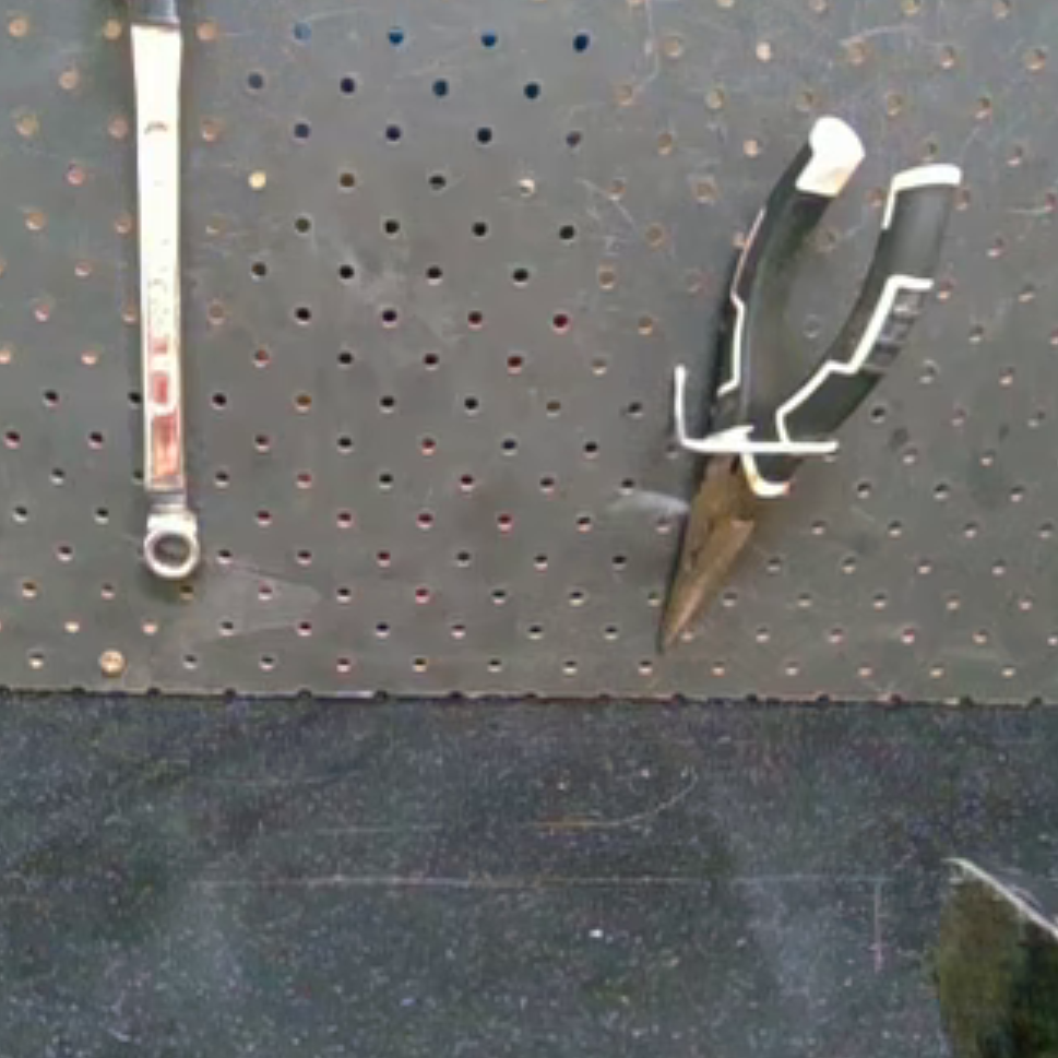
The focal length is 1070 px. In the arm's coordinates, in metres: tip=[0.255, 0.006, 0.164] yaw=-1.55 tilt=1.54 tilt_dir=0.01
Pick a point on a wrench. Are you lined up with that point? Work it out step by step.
Wrench: pixel (158, 263)
Where the gripper would land if lowered straight down: below the picture
Error right in the picture ≈ -0.081 m
Error up in the picture ≈ 0.234 m
Picture right, in the arm's axes = (cos(yaw), sin(yaw)) = (cos(-1.55), sin(-1.55)) = (0.021, -1.000)
Picture up, in the arm's axes = (-sin(yaw), cos(yaw)) = (1.000, 0.021)
Move = error right × picture right + error up × picture up = -0.081 × (0.021, -1.000) + 0.234 × (1.000, 0.021) = (0.232, 0.086) m
New position = tip + move = (0.255, 0.006) + (0.232, 0.086) = (0.487, 0.092) m
Length of the move = √(0.232² + 0.086²) = 0.247 m
Lined up (within 0.02 m)? 0.247 ≥ 0.02, so no
